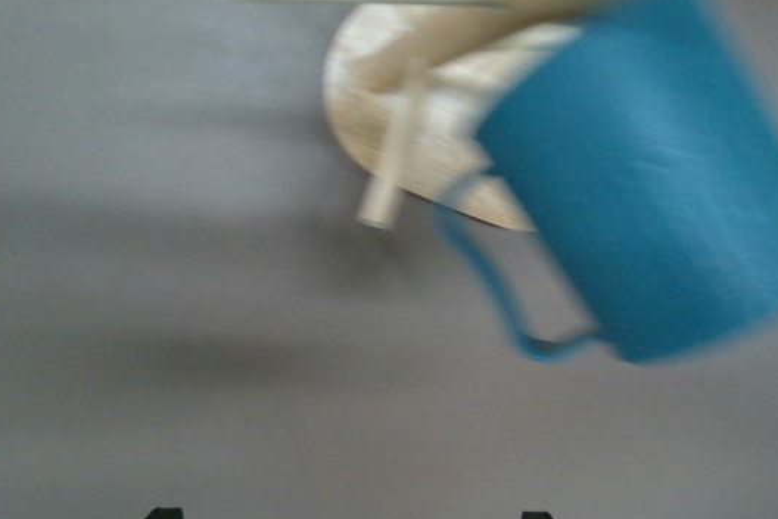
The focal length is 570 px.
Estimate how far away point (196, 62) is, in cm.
34.8
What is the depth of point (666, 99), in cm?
15.1
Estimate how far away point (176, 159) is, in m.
0.360
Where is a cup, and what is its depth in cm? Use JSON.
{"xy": [637, 145], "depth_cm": 15.3}
